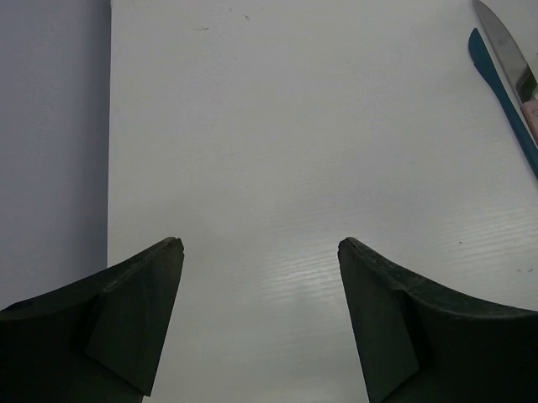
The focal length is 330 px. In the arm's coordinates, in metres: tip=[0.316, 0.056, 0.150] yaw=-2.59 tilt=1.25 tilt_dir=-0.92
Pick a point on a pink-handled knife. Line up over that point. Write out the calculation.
Pink-handled knife: pixel (522, 80)
Where the gripper would land: (311, 278)
Offset right in the image ≈ 0.189 m
Offset up in the image ≈ 0.156 m
Image right, in the arm's axes = (cos(yaw), sin(yaw)) = (cos(-2.59), sin(-2.59)) = (-0.852, -0.524)
Image up, in the arm's axes = (-sin(yaw), cos(yaw)) = (0.524, -0.852)
Move = offset right × image right + offset up × image up = 0.189 × (-0.852, -0.524) + 0.156 × (0.524, -0.852) = (-0.079, -0.232) m
Target = tip + move = (0.316, 0.056) + (-0.079, -0.232) = (0.237, -0.176) m
Length of the move = √((-0.079)² + (-0.232)²) = 0.245 m
Lined up already (within 0.02 m)? 0.245 ≥ 0.02, so no
